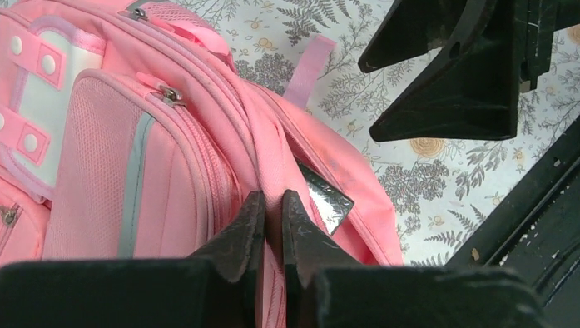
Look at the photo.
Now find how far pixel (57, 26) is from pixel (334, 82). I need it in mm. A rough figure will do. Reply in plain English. Around 305 millimeters, point to point.
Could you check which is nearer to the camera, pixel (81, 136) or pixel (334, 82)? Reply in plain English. The nearer one is pixel (81, 136).
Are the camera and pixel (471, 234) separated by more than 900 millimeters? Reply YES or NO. NO
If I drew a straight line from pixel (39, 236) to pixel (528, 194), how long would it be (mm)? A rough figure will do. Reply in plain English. 469 millimeters
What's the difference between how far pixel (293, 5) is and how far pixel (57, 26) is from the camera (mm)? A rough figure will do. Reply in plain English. It's 270 millimeters deeper.
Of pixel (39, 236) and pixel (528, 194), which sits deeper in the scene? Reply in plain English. It would be pixel (528, 194).
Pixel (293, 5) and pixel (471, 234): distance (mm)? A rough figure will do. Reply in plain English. Straight line: 339 millimeters.
